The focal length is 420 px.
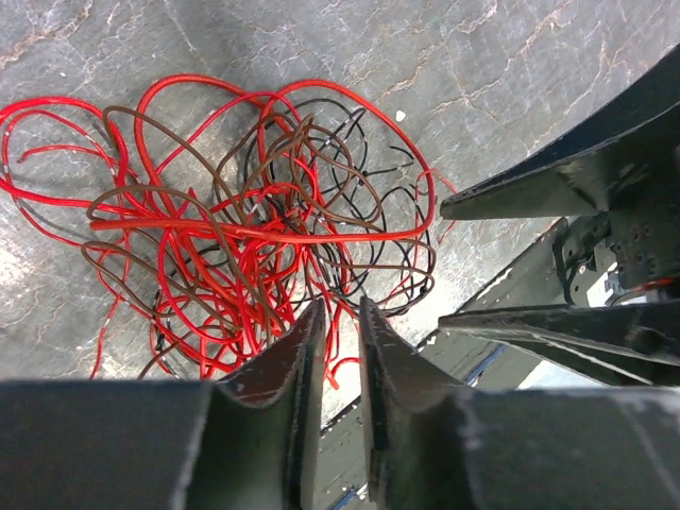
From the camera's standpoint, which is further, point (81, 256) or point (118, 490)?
point (81, 256)

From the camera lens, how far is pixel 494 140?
0.298 metres

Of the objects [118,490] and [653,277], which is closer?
[118,490]

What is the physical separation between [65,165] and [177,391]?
17.6cm

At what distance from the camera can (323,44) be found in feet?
0.710

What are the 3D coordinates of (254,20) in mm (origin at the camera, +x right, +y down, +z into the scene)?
(-44, -112, 196)

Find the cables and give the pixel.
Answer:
(244,228)

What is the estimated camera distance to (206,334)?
20.2cm

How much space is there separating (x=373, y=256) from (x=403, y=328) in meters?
0.061

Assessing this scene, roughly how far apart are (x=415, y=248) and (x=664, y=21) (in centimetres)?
34.3

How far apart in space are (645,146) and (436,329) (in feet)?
0.621

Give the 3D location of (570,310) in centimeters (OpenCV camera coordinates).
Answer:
(7.9, 1.9, 14.6)

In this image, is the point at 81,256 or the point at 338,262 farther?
the point at 338,262

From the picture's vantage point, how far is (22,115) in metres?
0.159

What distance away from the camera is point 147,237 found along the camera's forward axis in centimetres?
19.0

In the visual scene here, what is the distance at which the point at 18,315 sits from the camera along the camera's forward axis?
6.75 inches

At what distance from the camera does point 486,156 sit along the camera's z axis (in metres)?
0.296

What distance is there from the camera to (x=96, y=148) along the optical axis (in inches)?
6.83
